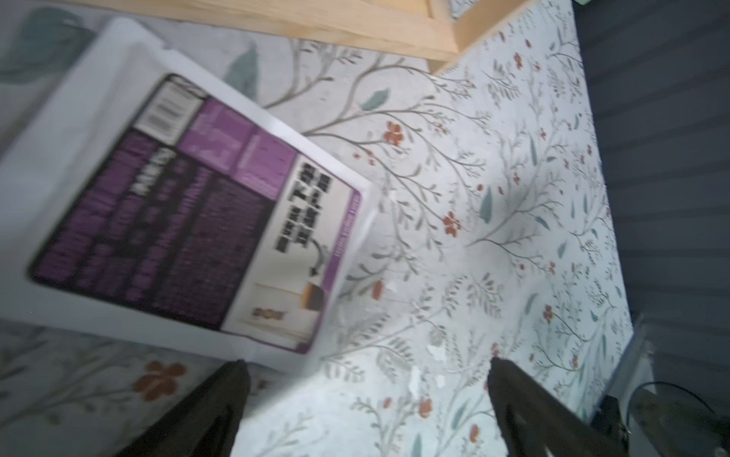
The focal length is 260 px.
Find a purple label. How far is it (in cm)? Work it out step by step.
Position in the image: (219, 132)
Edge pixels: (202, 161), (233, 110)
Apparent size = √((233 - 202)² + (161 - 110)²) = 60 px
True size ≈ 2.6 cm
Distance from the camera = focal length × true size / apparent size = 260 × 2.6 / 60 = 11.3 cm
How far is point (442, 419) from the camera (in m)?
0.166
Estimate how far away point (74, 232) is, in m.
0.082
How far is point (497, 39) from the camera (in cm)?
25.0
